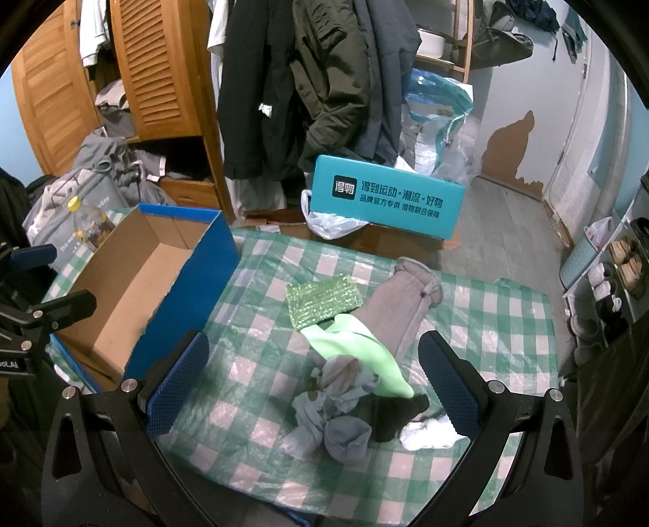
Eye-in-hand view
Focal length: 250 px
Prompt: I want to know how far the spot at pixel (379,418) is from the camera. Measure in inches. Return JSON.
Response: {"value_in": 9.6}

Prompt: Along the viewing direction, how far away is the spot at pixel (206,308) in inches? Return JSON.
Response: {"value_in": 13.7}

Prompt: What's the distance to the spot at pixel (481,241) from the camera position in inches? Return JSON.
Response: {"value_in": 38.0}

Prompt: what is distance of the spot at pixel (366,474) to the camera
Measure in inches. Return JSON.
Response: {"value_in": 8.5}

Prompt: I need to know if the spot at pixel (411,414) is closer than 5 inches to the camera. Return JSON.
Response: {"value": false}

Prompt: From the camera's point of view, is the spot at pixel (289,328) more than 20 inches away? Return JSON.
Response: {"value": false}

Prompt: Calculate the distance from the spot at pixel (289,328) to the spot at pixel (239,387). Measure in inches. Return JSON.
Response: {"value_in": 4.5}

